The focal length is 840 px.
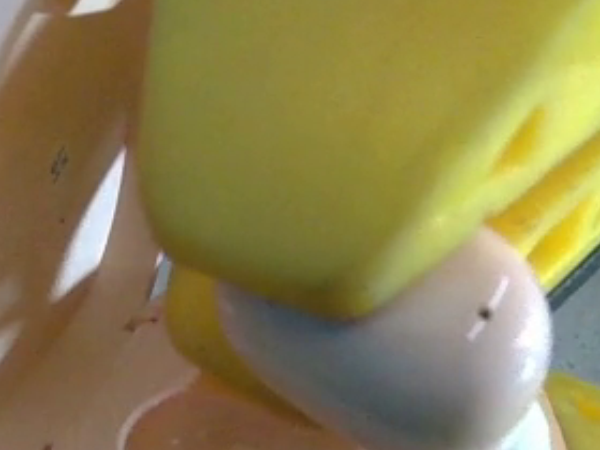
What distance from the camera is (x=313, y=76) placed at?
0.043m

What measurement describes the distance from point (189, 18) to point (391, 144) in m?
0.013

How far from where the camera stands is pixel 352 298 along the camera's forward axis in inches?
1.74

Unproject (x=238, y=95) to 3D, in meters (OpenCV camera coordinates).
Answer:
(-0.003, -0.007, 0.044)

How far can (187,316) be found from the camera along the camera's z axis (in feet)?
0.185

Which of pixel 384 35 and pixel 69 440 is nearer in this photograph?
pixel 384 35

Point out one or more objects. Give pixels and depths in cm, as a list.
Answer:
- pale pink earbud (444, 361): 4.5 cm

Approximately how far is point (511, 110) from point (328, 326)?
1.5 cm

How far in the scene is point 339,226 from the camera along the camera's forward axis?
1.69 inches

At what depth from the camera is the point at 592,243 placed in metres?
0.078

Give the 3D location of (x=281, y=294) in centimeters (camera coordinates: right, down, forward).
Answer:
(-0.1, 0.4, 4.6)

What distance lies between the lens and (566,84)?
0.142ft

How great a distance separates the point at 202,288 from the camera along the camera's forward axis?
0.056 metres

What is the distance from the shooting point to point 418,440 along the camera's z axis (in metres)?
0.047
